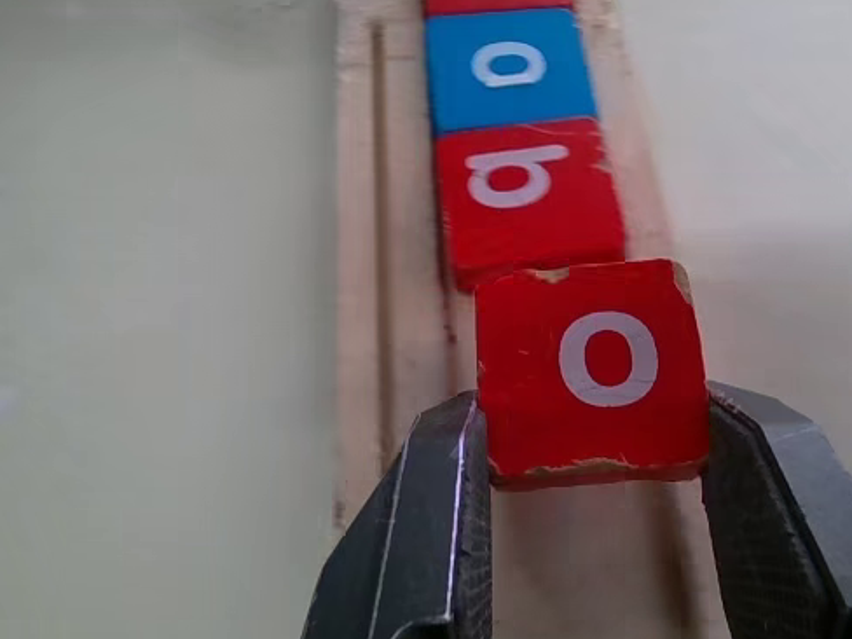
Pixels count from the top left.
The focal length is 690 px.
What width must the gripper clear to close on the red letter block at (592, 390) in cm?
-> 3.0 cm
At what distance from the camera does the red letter block at (592, 390) appear?
A. 9.2 cm
B. 5.6 cm
-> A
